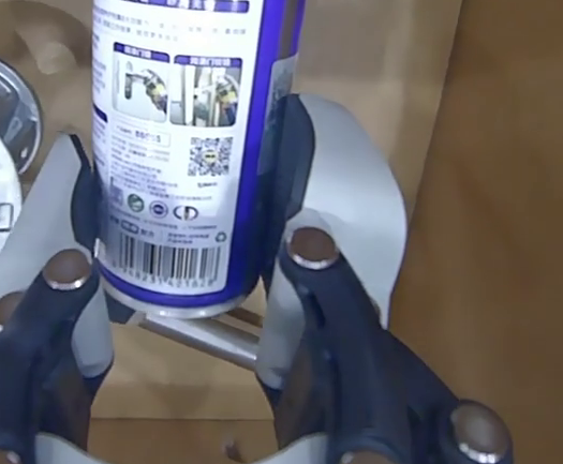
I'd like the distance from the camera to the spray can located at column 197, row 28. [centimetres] 9.2 centimetres
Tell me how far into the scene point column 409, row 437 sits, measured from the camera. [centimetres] 7.5 centimetres
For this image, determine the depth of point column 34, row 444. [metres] 0.066 metres
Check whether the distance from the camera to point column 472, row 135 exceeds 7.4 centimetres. yes
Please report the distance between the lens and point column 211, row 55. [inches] 3.7 inches
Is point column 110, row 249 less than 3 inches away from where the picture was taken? no
